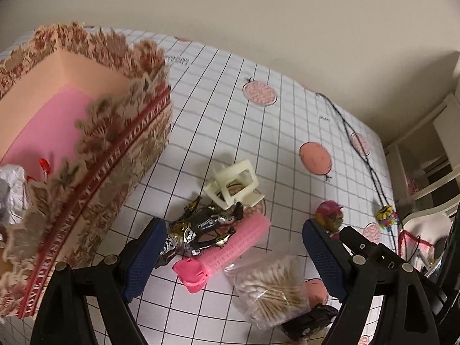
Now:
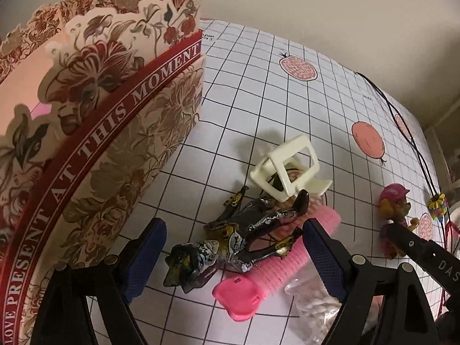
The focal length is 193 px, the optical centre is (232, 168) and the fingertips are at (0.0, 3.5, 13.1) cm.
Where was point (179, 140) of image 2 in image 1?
[153, 160]
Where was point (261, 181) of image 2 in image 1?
[211, 193]
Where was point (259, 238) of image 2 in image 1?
[206, 233]
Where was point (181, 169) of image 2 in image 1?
[154, 182]
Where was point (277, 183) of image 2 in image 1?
[221, 196]
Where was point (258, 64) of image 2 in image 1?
[223, 91]
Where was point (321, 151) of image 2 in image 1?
[266, 170]
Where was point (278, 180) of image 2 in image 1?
[221, 194]
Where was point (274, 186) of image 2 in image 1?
[220, 198]
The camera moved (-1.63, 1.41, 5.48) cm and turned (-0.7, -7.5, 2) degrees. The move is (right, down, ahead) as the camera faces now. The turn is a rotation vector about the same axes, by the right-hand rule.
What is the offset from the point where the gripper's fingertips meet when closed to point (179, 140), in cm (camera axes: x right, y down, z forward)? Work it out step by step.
Same point in image 1: (153, 160)
Lens distortion: small
Without the rotation = (153, 160) rotated by (0.7, 7.5, -2) degrees = (181, 160)
Shift in y = 160 - 140 = 20 px
Pixels from centre = 160 - 168 = -8 px
Depth = (focal length * move down - pixels from centre * move ahead) / shift = (193 * 1.41 - (-8) * 5.48) / 20 = (272.13 - (-43.84)) / 20 = 315.97 / 20 = 15.8 cm
Right of the camera ≈ -4.5 cm
Down from the camera ≈ -2.3 cm
From the fingertips = (right, down, depth) - fingertips = (-4.5, -2.3, 15.8) - (0.0, 3.5, 13.1) = (-4.5, -5.8, 2.7) cm
If I closed now, would that point be between the fingertips? no
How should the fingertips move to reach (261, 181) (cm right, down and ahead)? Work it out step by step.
Same point in image 1: (211, 193)
Lens distortion: small
Without the rotation = (211, 193) rotated by (0.7, 7.5, -2) degrees = (237, 191)
Shift in x = 237 - 261 = -24 px
Pixels from centre = 237 - 232 = 5 px
Depth = (focal length * move right - pixels from centre * move ahead) / shift = (193 * (-1.63) - 5 * 5.48) / (-24) = (-314.59 - 27.4) / (-24) = -341.99 / (-24) = 14.2 cm
Right of the camera = (x - centre x) * depth / focal length = (261 - 232) * 14.2 / 193 = 2.1 cm
Down from the camera = (y - centre y) * depth / focal length = (181 - 168) * 14.2 / 193 = 1.0 cm
From the fingertips = (right, down, depth) - fingertips = (2.1, 1.0, 14.2) - (0.0, 3.5, 13.1) = (2.1, -2.5, 1.1) cm
If I closed now, would that point be between the fingertips? no
